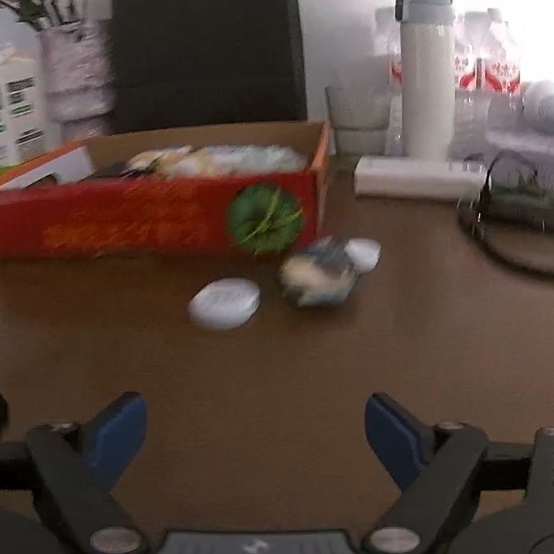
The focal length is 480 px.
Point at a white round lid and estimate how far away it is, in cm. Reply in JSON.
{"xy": [224, 303], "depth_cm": 29.7}
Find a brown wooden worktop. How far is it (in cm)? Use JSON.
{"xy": [319, 358], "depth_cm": 25.9}
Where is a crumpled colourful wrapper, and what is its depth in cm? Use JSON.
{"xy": [319, 271], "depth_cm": 30.4}
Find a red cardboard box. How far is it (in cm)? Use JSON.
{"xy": [153, 221], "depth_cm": 36.5}
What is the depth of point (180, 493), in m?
0.184
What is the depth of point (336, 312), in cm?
29.8
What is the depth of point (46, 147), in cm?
65.4
